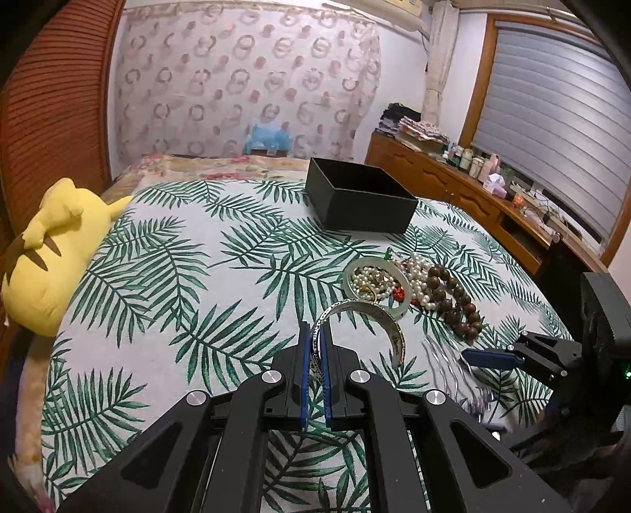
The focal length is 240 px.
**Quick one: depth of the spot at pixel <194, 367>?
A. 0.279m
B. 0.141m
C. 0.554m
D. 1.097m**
B

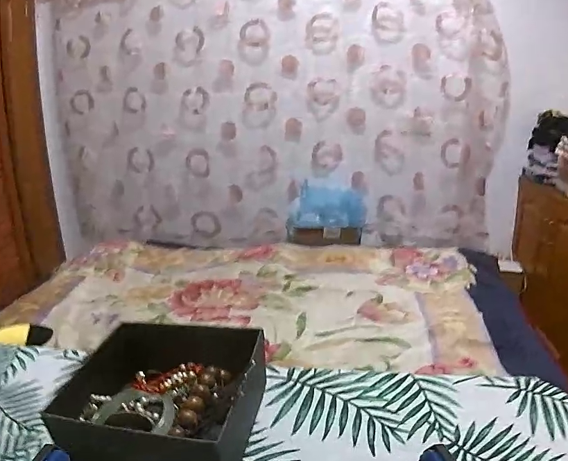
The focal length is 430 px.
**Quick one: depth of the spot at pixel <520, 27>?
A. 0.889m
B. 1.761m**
B

